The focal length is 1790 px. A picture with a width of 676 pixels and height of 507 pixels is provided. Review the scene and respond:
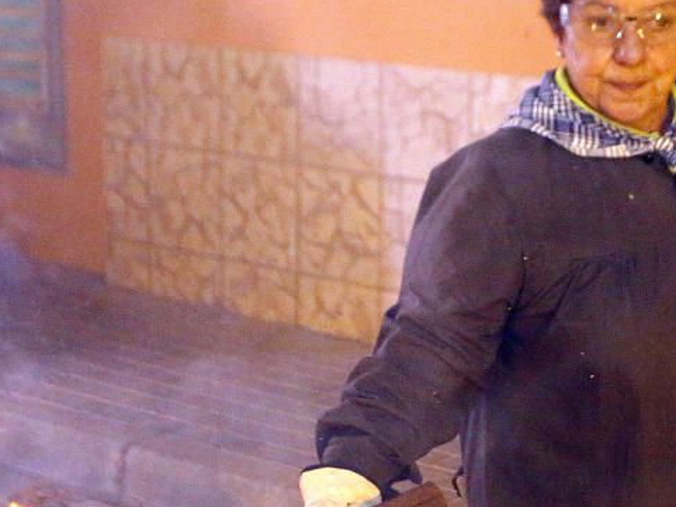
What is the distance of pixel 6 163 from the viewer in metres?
9.61

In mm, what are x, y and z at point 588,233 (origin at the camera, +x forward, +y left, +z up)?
(2911, -408, 32)

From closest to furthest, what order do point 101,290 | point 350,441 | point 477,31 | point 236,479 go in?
point 350,441 → point 236,479 → point 477,31 → point 101,290

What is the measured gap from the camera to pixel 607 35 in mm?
3008

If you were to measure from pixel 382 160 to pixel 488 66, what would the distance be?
2.29 ft

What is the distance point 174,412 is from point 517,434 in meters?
4.29

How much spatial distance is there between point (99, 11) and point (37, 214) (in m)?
1.17

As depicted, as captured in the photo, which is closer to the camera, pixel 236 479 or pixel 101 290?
pixel 236 479

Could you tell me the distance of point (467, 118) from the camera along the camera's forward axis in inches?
298

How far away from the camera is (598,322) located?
287cm

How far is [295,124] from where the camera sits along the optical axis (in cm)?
822

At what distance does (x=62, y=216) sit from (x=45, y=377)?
6.01 feet

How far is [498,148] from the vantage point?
2994 millimetres

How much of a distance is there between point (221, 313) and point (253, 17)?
142 centimetres

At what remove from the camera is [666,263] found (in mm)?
2924

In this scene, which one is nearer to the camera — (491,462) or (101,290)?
(491,462)

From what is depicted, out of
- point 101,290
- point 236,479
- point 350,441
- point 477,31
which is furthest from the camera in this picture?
point 101,290

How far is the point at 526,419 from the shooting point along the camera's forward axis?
295 cm

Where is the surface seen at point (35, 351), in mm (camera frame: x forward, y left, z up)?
(8093, 1351, -441)

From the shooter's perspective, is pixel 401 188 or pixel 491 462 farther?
pixel 401 188

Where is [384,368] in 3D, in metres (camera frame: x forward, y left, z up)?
(2.86, -0.07, -0.18)

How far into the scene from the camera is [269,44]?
27.3ft

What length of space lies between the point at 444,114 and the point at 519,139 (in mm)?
4666
